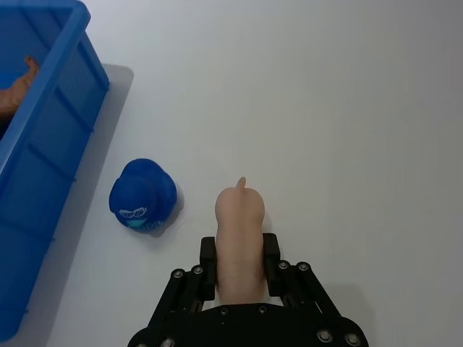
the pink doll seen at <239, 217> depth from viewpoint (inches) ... 6.7
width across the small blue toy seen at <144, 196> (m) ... 0.042
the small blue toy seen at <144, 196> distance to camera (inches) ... 6.9
